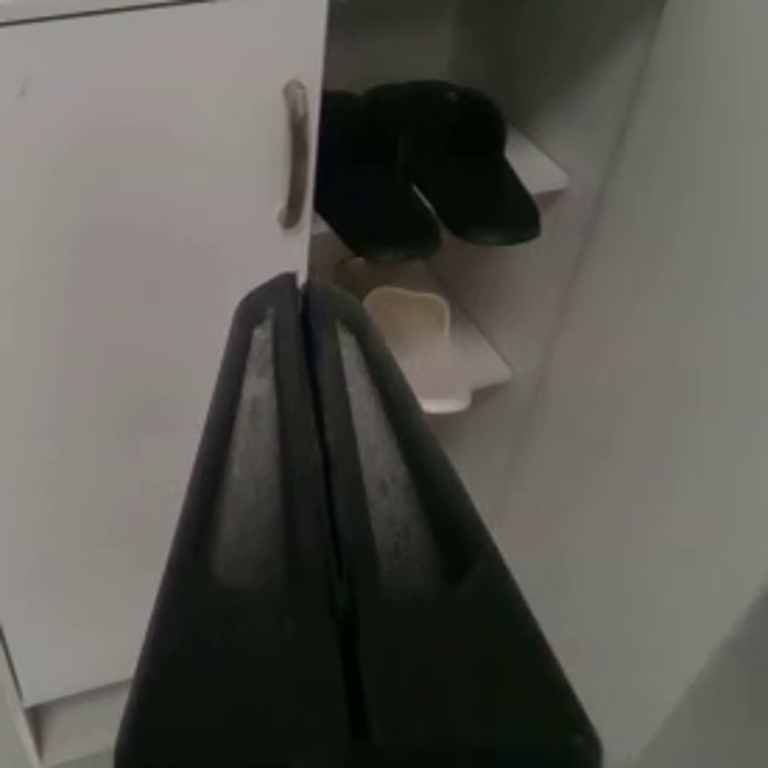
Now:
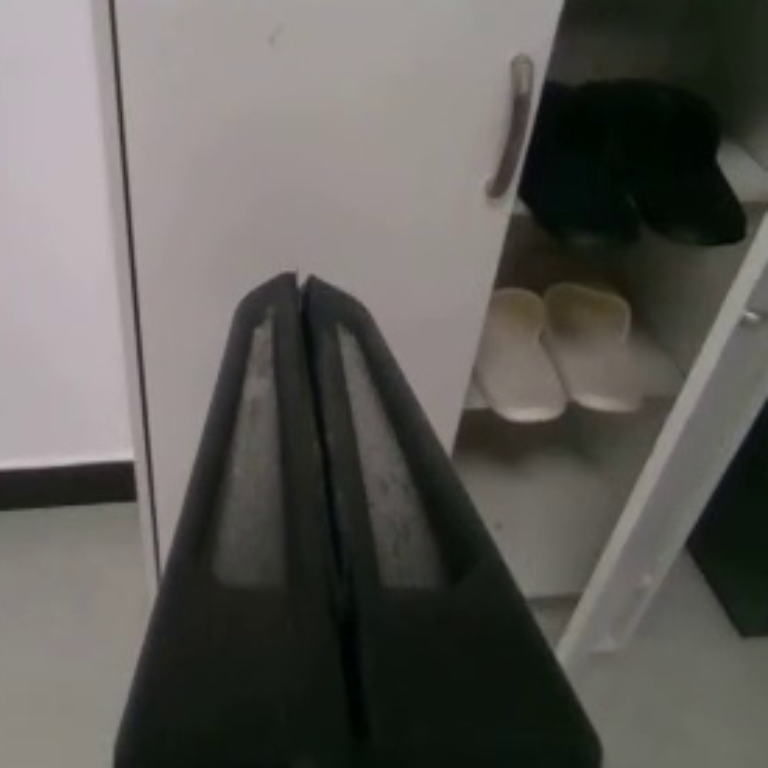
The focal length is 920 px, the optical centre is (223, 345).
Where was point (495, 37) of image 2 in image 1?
[263, 63]
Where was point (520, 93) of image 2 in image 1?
[298, 117]
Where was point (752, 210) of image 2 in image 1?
[543, 202]
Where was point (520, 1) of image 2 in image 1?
[282, 26]
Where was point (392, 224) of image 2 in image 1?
[187, 266]
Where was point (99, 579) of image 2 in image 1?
out of view
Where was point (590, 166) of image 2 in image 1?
[386, 175]
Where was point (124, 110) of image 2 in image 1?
out of view
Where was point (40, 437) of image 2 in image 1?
out of view
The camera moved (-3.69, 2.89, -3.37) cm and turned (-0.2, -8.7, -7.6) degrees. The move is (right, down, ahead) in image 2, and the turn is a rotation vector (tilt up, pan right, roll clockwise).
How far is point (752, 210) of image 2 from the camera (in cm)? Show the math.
Match in image 1: (543, 202)
Lens distortion: small
Corrected for the turn = (543, 202) rotated by (0.2, 8.7, 7.6) degrees = (728, 245)
Shift in y = 245 - 210 = 35 px
Pixels from centre = 245 - 345 = -100 px
Depth = (focal length · move down - pixels from centre · move ahead) / shift = (920 · 2.89 - (-100) · (-3.37)) / 35 = (2658.8 - 337) / 35 = 2321.8 / 35 = 66.3 cm
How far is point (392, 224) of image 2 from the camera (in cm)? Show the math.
Match in image 1: (187, 266)
Lens distortion: small
Corrected for the turn = (187, 266) rotated by (0.2, 8.7, 7.6) degrees = (338, 267)
Shift in x = 338 - 392 = -54 px
Pixels from centre = 338 - 223 = 115 px
Depth = (focal length · move right - pixels from centre · move ahead) / shift = (920 · (-3.69) - 115 · (-3.37)) / (-54) = (-3394.8 - (-387.55)) / (-54) = -3007.25 / (-54) = 55.7 cm
